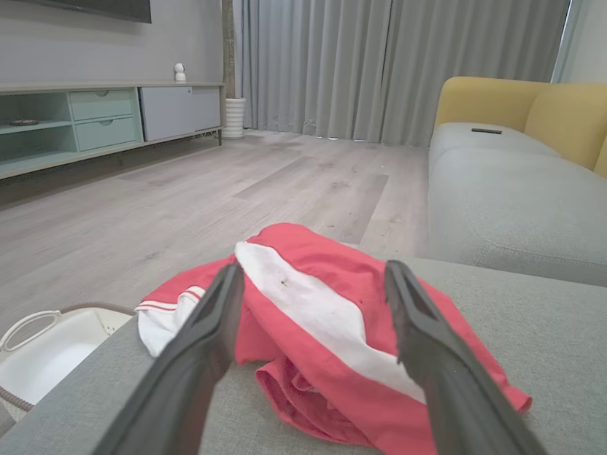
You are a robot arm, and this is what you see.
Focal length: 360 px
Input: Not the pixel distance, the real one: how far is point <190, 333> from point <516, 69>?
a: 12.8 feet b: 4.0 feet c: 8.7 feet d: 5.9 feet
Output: a
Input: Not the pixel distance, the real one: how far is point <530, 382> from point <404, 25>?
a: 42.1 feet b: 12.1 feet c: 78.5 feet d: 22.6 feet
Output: b
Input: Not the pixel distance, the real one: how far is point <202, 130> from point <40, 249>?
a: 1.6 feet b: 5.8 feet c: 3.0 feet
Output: b
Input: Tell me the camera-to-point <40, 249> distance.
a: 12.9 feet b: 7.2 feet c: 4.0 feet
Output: c
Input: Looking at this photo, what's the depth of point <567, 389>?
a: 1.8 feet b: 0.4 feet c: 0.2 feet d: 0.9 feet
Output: d
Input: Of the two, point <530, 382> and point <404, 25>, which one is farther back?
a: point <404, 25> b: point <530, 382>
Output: a
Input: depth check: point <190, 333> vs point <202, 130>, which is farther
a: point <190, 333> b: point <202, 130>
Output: b
